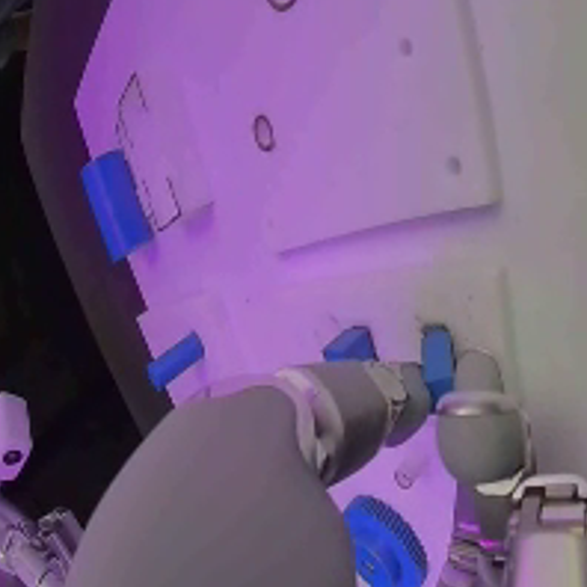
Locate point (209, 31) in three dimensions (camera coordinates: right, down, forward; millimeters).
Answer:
(-41, -96, 177)

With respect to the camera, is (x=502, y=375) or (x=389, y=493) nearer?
(x=502, y=375)

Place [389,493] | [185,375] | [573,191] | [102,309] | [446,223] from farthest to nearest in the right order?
[102,309], [185,375], [389,493], [446,223], [573,191]

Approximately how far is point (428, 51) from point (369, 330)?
0.09 meters

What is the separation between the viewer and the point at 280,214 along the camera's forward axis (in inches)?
6.88

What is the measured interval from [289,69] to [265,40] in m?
0.02

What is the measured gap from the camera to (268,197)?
0.18 meters

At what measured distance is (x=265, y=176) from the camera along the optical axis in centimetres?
17.5

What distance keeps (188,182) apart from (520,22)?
0.17 m

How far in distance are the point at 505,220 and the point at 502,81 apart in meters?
0.03

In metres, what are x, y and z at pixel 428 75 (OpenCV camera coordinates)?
(0.035, -0.052, 0.109)

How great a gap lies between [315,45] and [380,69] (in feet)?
0.09

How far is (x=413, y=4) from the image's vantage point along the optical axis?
0.11 meters

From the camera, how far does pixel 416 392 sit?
0.12 m

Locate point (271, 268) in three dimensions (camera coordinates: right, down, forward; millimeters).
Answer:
(-11, -10, 204)

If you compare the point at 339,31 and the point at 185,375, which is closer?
the point at 339,31

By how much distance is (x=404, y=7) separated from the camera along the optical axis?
0.11m

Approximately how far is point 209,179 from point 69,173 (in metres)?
0.28

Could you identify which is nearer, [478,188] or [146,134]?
[478,188]

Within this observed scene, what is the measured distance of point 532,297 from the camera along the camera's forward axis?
109 mm

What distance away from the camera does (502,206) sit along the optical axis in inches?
4.28

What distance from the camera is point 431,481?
0.17 metres

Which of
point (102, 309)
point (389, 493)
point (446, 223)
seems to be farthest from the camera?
point (102, 309)
